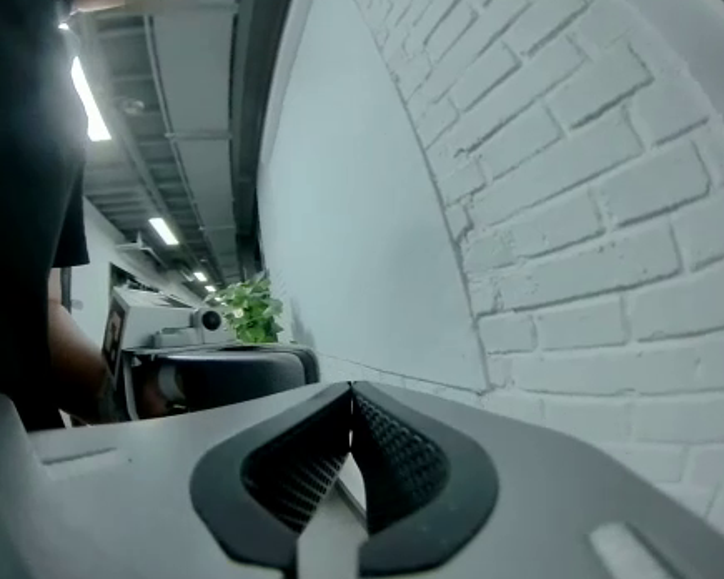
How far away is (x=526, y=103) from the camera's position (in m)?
0.237

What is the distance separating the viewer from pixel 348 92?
607 mm

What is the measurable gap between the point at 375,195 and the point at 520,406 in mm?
528

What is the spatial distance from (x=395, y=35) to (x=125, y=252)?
218.06 inches

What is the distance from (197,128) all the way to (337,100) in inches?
76.80

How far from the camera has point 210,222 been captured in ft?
10.978

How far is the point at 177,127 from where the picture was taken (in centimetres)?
165.9

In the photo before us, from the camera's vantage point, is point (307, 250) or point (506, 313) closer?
point (506, 313)

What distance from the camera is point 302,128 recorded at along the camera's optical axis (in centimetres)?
102.7

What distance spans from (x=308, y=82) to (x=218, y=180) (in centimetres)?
218.6

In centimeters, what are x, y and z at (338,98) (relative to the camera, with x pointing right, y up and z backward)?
(-7.4, 60.2, -66.5)

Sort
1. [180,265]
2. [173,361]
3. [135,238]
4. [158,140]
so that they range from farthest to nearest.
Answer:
[180,265]
[135,238]
[158,140]
[173,361]

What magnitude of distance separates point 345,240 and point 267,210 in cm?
184.8

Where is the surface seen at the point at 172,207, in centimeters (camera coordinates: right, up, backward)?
(-276.2, 114.1, -301.1)

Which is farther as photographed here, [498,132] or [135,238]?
[135,238]

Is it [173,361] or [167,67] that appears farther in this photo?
[167,67]

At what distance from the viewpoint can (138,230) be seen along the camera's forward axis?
3.395m

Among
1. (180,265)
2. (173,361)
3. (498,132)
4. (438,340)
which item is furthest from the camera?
(180,265)

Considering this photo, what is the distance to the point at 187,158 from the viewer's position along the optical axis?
2.039 m

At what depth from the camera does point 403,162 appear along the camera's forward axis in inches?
18.46

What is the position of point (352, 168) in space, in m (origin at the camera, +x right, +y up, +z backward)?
(-0.029, 0.345, -0.668)

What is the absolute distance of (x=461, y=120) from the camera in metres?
0.331

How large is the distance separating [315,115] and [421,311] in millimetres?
877
